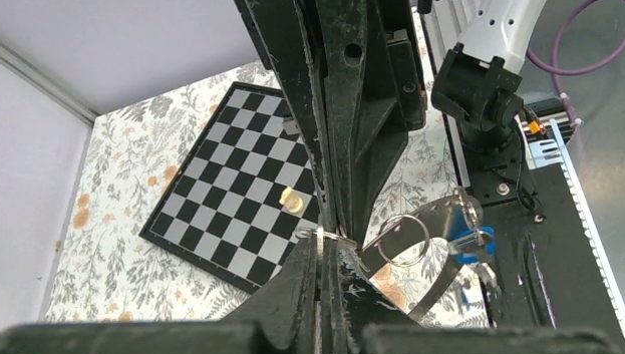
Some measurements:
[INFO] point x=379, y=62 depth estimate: 19.6 centimeters.
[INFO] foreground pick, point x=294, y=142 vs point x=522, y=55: Point x=522, y=55.
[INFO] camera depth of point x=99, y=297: 70.8 centimeters.
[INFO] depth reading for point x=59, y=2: 74.8 centimeters.
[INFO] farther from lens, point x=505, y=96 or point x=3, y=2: Point x=3, y=2.
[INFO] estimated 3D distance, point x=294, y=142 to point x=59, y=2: 46.8 centimeters.
